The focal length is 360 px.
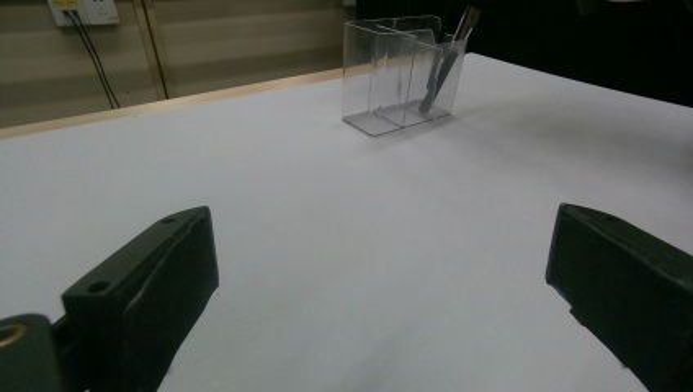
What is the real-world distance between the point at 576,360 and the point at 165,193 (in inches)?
11.10

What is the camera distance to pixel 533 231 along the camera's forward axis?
10.01 inches

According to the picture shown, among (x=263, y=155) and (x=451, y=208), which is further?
(x=263, y=155)

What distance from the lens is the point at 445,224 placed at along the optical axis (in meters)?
0.255

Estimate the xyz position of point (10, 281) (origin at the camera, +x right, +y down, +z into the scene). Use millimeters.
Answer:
(-188, 48, 197)

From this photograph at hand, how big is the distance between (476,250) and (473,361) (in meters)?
0.081

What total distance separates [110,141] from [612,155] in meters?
0.493

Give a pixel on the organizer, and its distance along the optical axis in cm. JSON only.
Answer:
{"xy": [391, 72], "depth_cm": 33.3}

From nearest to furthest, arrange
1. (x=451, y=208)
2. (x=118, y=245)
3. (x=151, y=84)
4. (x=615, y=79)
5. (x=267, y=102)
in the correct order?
(x=118, y=245) → (x=451, y=208) → (x=267, y=102) → (x=615, y=79) → (x=151, y=84)

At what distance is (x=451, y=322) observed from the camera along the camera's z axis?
7.42 inches

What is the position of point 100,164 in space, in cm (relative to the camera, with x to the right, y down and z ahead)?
(-21.0, -2.8, 29.9)

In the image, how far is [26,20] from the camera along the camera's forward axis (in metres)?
1.038

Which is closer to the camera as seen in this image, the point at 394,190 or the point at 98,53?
the point at 394,190

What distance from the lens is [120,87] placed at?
1.272 m

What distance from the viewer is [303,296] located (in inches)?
7.79

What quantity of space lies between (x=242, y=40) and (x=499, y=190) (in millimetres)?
1463

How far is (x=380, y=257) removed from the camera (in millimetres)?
226

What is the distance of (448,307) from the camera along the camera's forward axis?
196 millimetres
